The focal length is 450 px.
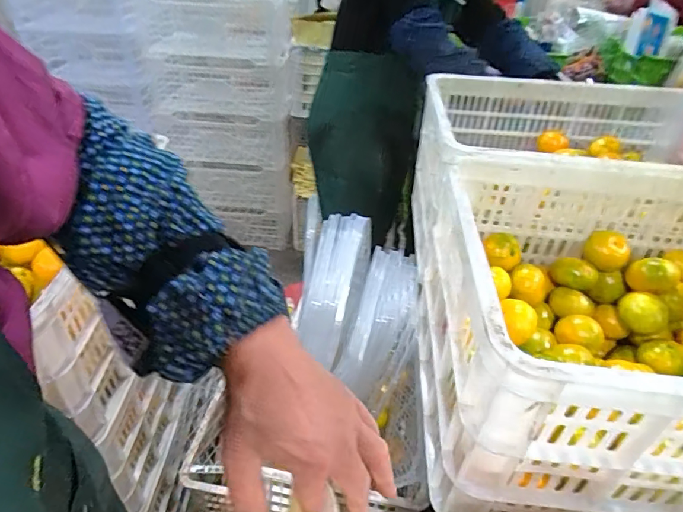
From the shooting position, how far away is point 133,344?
322 millimetres

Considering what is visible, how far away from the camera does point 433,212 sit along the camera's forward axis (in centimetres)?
79.5

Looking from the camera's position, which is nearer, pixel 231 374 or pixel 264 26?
pixel 231 374

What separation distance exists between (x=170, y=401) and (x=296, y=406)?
924 millimetres

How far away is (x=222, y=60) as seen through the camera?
1938 millimetres

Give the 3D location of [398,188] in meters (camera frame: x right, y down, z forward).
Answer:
(0.179, -0.213, 1.439)

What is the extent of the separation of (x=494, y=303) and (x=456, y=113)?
782 millimetres

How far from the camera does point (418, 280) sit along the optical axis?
908 millimetres

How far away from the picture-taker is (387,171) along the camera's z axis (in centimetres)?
139.8

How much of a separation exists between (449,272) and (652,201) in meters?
0.371

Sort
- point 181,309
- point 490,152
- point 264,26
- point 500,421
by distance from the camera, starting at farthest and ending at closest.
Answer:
point 264,26 > point 490,152 > point 500,421 > point 181,309

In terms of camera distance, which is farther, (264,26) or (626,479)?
(264,26)

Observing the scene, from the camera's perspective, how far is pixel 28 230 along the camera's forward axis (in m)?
0.239

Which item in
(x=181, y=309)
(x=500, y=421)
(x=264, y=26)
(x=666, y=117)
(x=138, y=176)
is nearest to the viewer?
(x=181, y=309)

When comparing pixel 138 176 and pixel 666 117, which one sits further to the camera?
pixel 666 117

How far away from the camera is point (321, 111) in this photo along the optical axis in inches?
51.89

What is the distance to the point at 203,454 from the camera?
1104 mm

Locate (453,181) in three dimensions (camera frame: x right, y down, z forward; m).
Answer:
(0.154, -0.102, 0.621)

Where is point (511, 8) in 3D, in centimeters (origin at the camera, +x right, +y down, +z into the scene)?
(81.3, -118.1, 216.5)

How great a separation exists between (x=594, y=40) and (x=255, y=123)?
1.457m

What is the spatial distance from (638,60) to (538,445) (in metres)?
1.824

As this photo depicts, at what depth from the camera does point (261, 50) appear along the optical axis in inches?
73.30

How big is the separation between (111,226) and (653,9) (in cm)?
199.0
